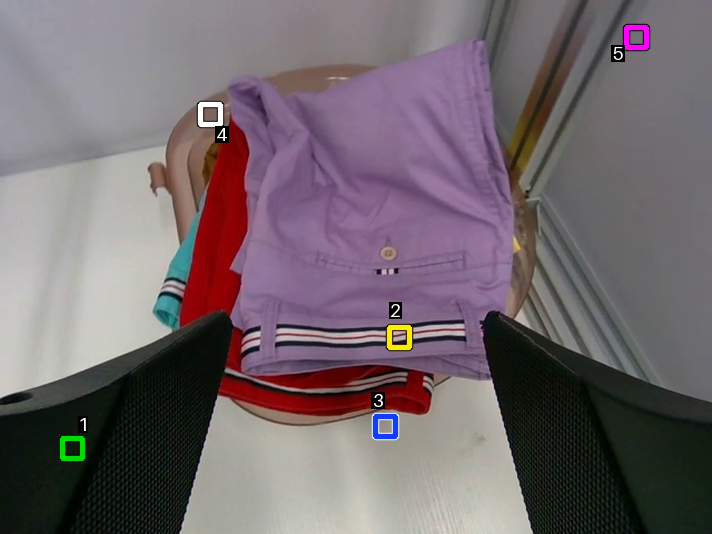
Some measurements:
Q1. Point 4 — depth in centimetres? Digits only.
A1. 53.4

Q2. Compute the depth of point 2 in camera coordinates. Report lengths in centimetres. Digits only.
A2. 31.8

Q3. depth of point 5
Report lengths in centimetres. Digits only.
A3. 41.9

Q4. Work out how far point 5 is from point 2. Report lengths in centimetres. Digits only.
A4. 38.0

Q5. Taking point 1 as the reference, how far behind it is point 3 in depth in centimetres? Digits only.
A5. 36.8

